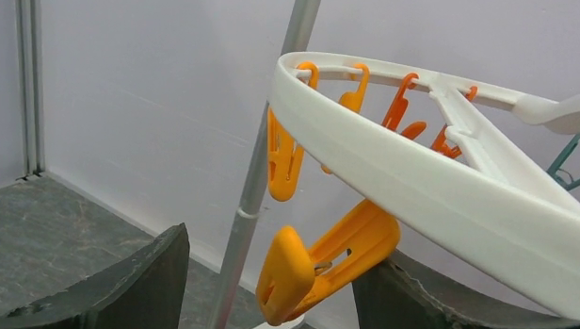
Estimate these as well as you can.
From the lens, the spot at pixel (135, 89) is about 0.716 m away.
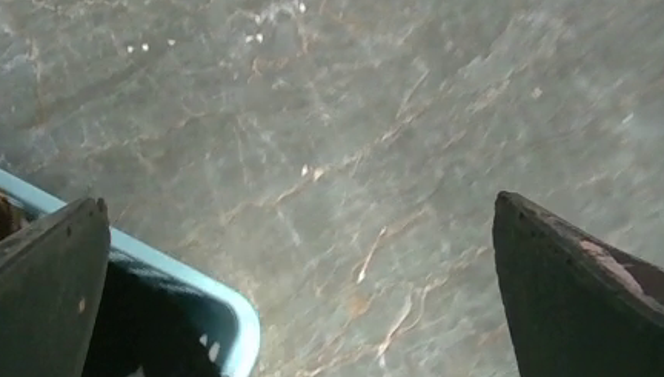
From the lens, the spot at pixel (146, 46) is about 0.323 m away.
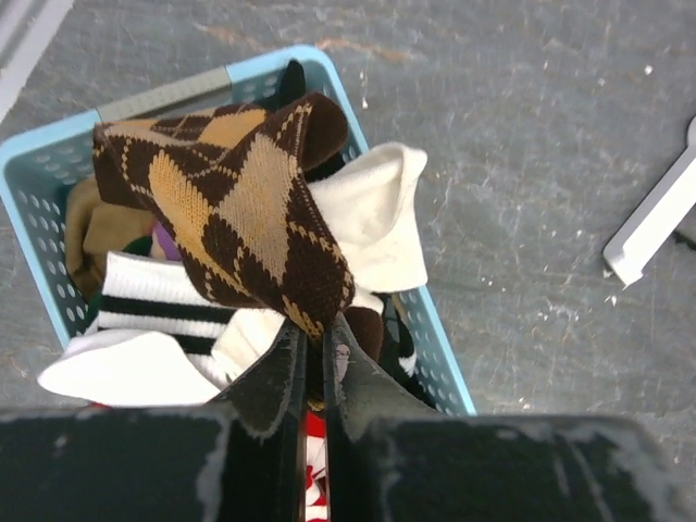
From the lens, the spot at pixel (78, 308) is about 0.278 m away.
